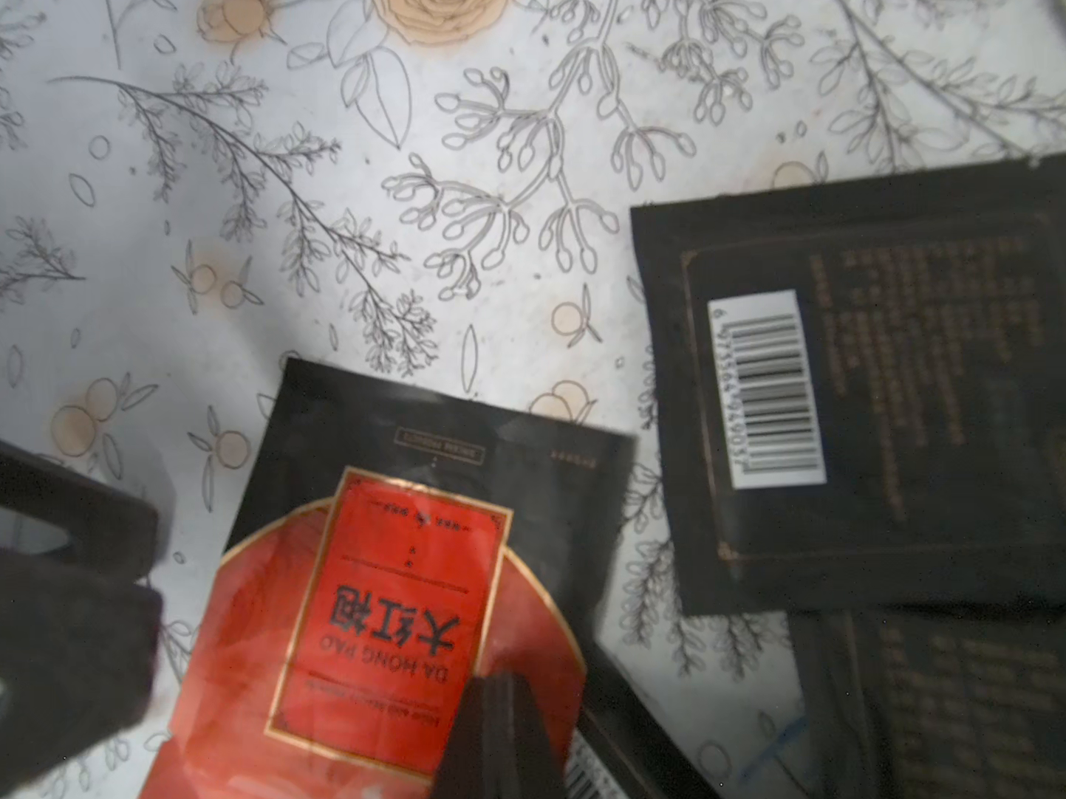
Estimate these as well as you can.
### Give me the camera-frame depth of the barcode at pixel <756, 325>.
Maybe 0.098m.

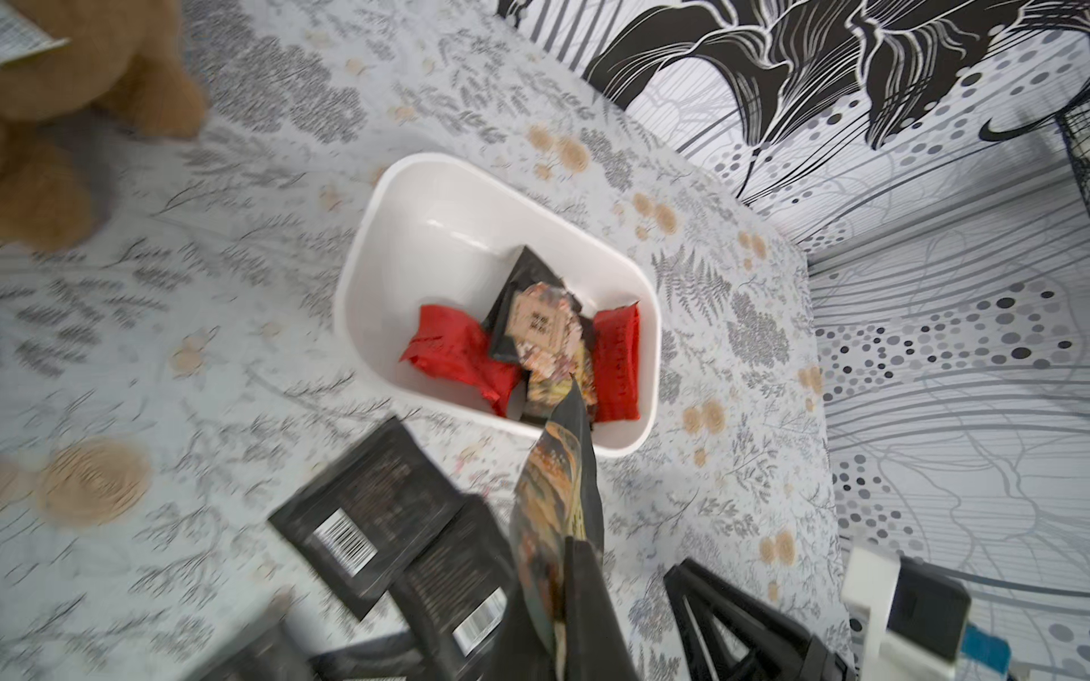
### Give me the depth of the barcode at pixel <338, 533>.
Maybe 0.235m.

